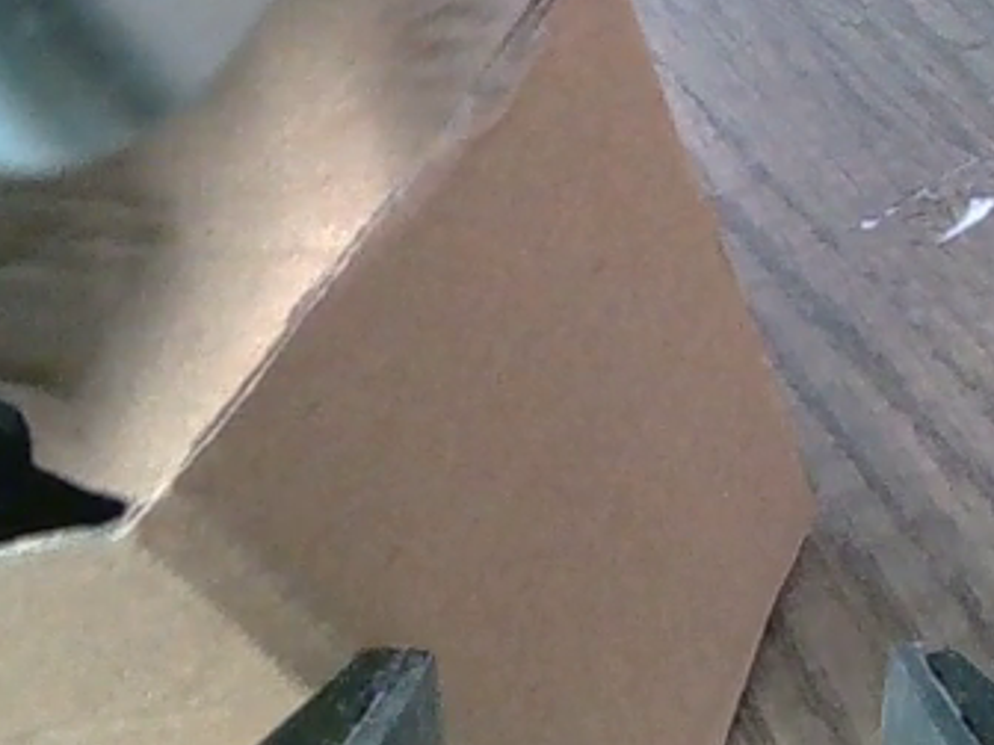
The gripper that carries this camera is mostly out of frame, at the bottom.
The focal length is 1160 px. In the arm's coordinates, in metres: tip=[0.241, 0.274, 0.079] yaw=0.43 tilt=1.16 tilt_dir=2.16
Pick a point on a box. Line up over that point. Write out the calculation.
Box: pixel (397, 338)
Where the gripper would land: (658, 718)
Error right in the picture ≈ -0.011 m
Error up in the picture ≈ 0.020 m
Picture right, in the arm's axes = (cos(yaw), sin(yaw)) = (cos(0.43), sin(0.43)) = (0.909, 0.417)
Picture up, in the arm's axes = (-sin(yaw), cos(yaw)) = (-0.417, 0.909)
Move = error right · picture right + error up · picture up = -0.011 · (0.909, 0.417) + 0.020 · (-0.417, 0.909) = (-0.018, 0.014) m
Goal = tip + move = (0.241, 0.274) + (-0.018, 0.014) = (0.223, 0.288) m
Distance to move = √((-0.018)² + 0.014²) = 0.023 m
Lined up before the move (within 0.02 m)? 0.023 ≥ 0.02, so no
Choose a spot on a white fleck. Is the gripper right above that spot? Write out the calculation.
White fleck: pixel (983, 205)
Where the gripper would land: (658, 718)
Error right in the picture ≈ 0.037 m
Error up in the picture ≈ 0.105 m
Picture right, in the arm's axes = (cos(yaw), sin(yaw)) = (cos(0.43), sin(0.43)) = (0.909, 0.417)
Picture up, in the arm's axes = (-sin(yaw), cos(yaw)) = (-0.417, 0.909)
Move = error right · picture right + error up · picture up = 0.037 · (0.909, 0.417) + 0.105 · (-0.417, 0.909) = (-0.010, 0.111) m
Goal = tip + move = (0.241, 0.274) + (-0.010, 0.111) = (0.231, 0.385) m
Distance to move = √((-0.010)² + 0.111²) = 0.111 m
Lined up (within 0.02 m)? 0.111 ≥ 0.02, so no
